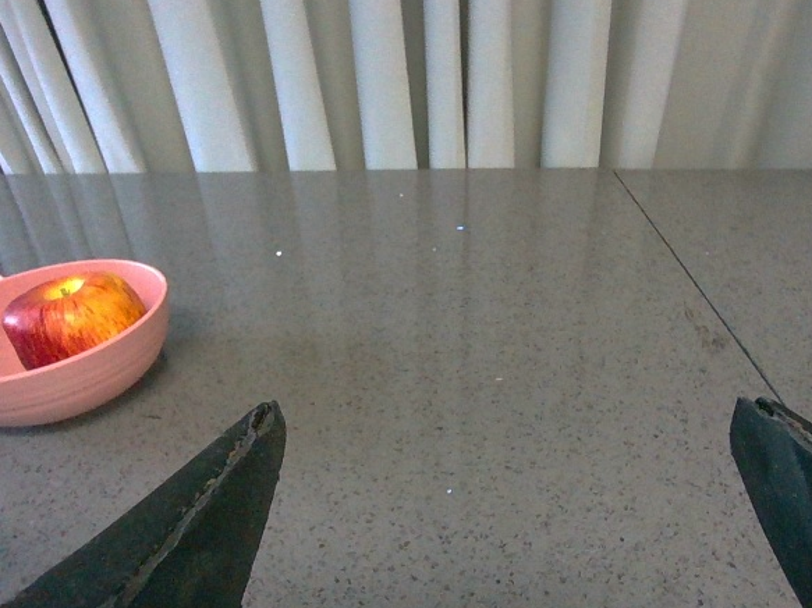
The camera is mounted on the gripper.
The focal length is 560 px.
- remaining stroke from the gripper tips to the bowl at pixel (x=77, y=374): 15 cm
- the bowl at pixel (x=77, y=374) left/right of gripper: Left
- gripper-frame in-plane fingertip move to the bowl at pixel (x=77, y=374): 20 cm left / 11 cm down
